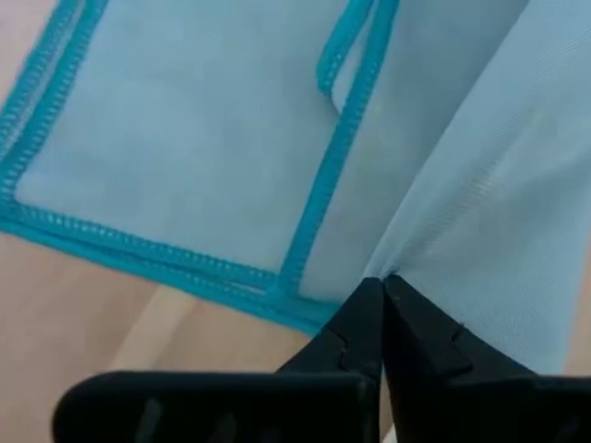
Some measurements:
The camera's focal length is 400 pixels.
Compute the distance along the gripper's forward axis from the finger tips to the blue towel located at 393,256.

It's 1.0 cm.

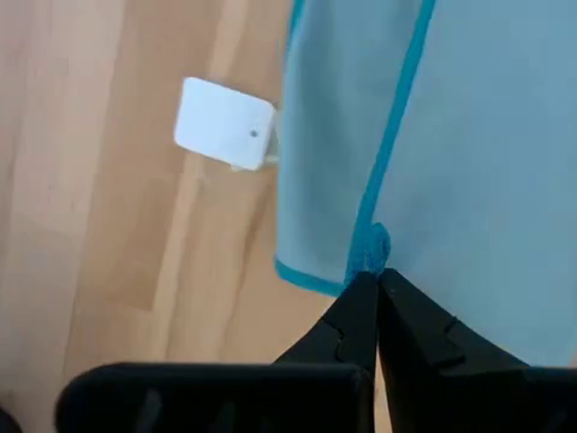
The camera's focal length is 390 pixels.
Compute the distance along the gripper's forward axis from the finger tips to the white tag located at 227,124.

It's 10.4 cm.

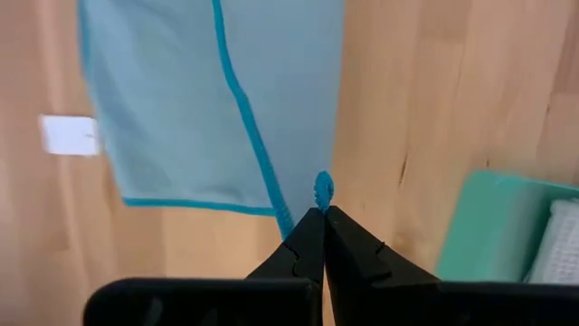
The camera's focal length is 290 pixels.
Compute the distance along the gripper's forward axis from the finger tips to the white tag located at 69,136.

It's 16.6 cm.

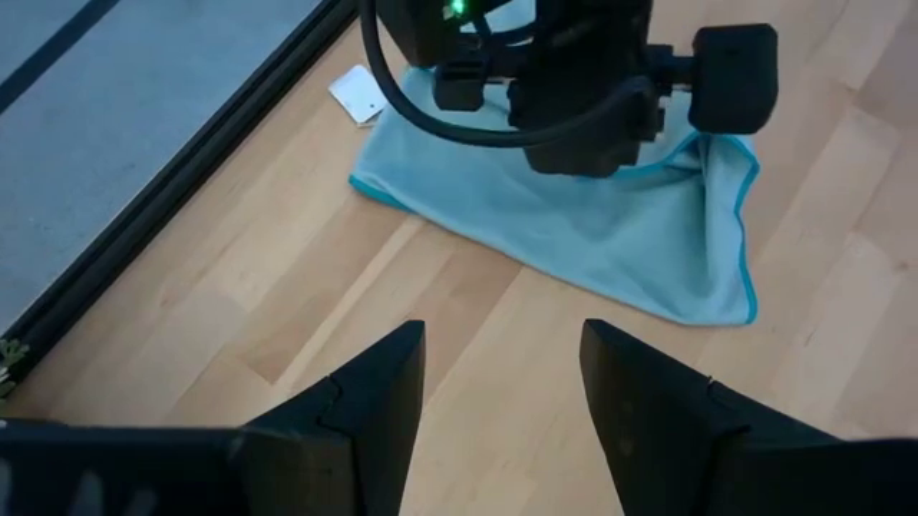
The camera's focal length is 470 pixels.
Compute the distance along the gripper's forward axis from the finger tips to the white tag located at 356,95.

It's 30.1 cm.

